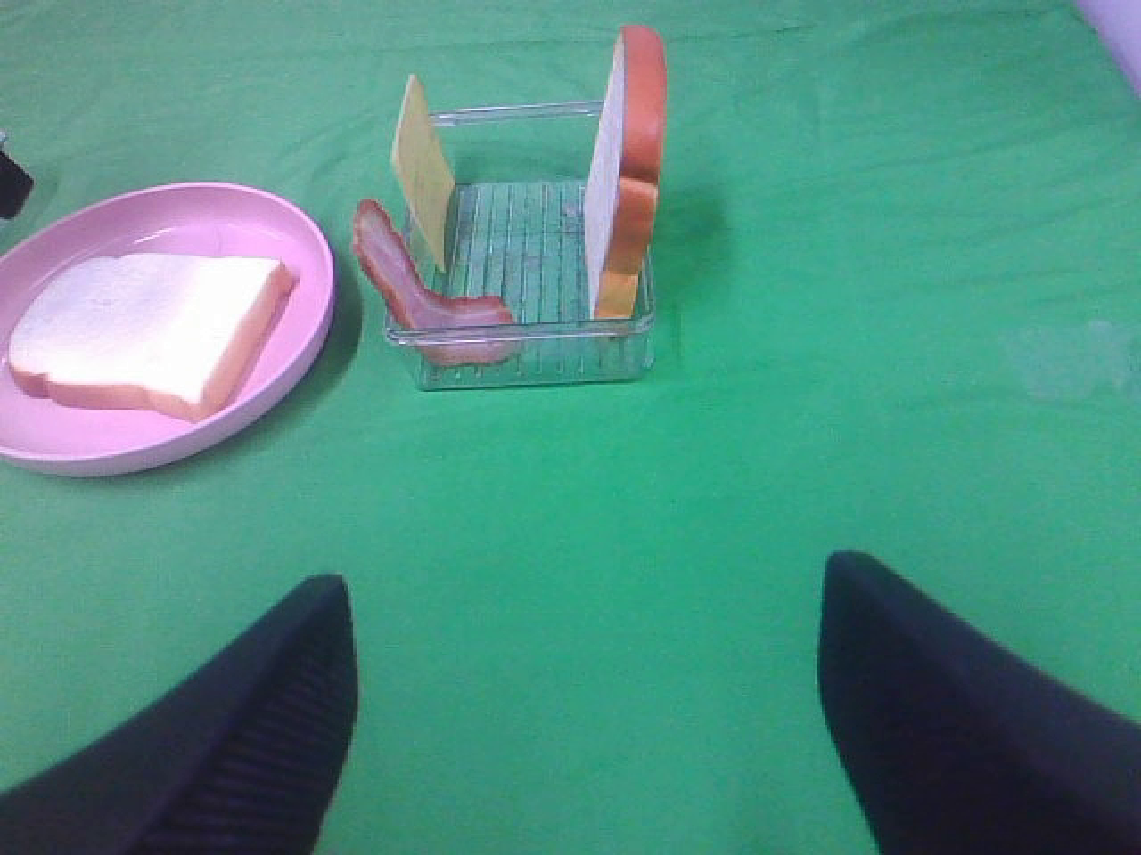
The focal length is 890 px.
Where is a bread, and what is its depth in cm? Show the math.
Position in the image: (148, 330)
Edges: (16, 326), (260, 341)
Size in the image = sqrt((260 - 16)**2 + (341 - 326)**2) = 244 px
Actual size ~ 12.8 cm
Distance = focal length * actual size / size in the image = 890 * 12.8 / 244 = 46.7 cm
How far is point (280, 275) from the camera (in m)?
0.502
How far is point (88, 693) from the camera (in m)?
0.367
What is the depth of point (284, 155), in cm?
60.1
